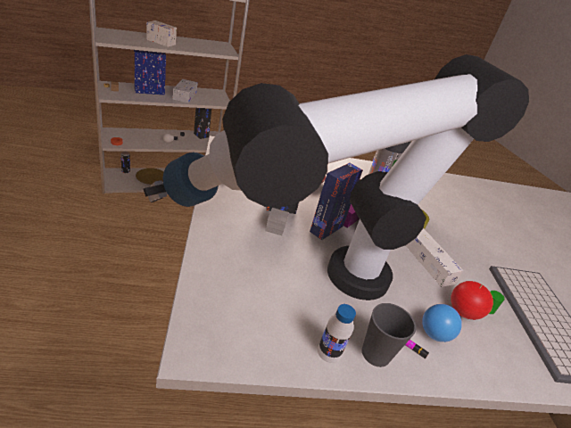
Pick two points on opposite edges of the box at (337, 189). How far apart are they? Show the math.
Physical size ≈ 18.4 cm
Endpoints: (321, 239), (347, 163)
Size in pixels = √((347 - 321)² + (239 - 163)²) = 80 px
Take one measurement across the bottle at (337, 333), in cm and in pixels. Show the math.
Physical size ≈ 4.0 cm
Endpoints: (326, 328), (348, 338)
Size in pixels = √((348 - 326)² + (338 - 328)²) = 24 px
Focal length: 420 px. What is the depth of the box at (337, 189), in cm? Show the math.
Distance from the camera = focal length · physical size / size in pixels = 420 · 18.4 / 80 = 96.6 cm
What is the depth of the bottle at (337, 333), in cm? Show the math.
Distance from the camera = focal length · physical size / size in pixels = 420 · 4.0 / 24 = 70.0 cm
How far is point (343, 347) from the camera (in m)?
0.697
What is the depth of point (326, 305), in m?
0.821
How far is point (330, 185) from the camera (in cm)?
90.9
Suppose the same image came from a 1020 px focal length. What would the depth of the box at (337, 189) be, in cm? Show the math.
Distance from the camera = focal length · physical size / size in pixels = 1020 · 18.4 / 80 = 234.6 cm
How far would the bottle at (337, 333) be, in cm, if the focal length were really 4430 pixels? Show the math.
Distance from the camera = focal length · physical size / size in pixels = 4430 · 4.0 / 24 = 738.3 cm
